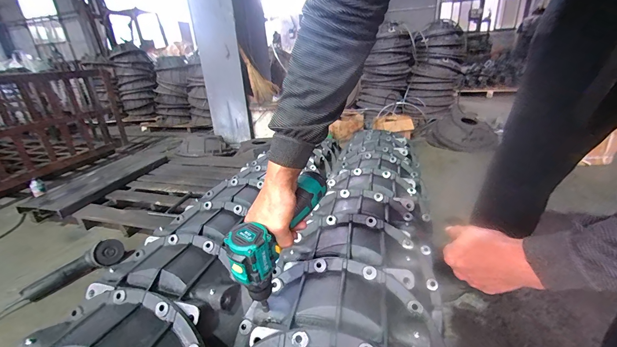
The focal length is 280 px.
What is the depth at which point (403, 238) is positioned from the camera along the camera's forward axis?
0.671 metres

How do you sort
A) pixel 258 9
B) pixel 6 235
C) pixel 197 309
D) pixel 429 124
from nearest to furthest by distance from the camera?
pixel 197 309
pixel 6 235
pixel 258 9
pixel 429 124

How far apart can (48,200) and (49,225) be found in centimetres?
11.7

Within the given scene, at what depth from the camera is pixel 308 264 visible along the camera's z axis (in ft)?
1.884

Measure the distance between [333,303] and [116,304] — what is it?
0.406 m

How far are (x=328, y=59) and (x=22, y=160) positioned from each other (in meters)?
2.565

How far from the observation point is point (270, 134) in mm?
2159

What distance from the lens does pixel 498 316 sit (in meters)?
0.791

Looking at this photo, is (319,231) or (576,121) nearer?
(576,121)

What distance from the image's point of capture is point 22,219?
1288 millimetres

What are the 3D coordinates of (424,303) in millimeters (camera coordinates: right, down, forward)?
(260, 292, 632)

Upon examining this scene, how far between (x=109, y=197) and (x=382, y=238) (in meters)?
1.349

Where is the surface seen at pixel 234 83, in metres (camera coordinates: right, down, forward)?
(-0.514, -0.631, 1.962)

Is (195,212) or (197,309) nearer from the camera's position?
(197,309)

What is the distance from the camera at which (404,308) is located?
522 millimetres

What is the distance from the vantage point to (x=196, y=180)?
1.580 metres

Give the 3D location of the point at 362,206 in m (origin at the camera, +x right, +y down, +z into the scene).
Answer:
(0.149, 0.091, 0.772)

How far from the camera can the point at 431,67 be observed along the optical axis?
7.948 feet

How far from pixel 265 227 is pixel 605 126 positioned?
0.566 metres

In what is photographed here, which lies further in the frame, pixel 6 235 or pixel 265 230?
pixel 6 235

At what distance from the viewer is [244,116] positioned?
82.60 inches

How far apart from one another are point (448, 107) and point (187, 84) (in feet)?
7.706

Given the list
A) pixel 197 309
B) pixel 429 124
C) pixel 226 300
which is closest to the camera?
pixel 197 309
